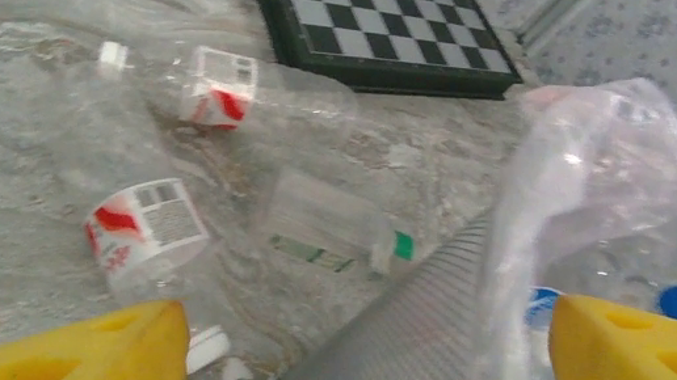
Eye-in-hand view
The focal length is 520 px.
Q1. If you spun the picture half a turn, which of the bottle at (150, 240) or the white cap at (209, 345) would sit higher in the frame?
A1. the white cap

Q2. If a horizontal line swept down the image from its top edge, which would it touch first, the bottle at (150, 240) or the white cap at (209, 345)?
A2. the bottle

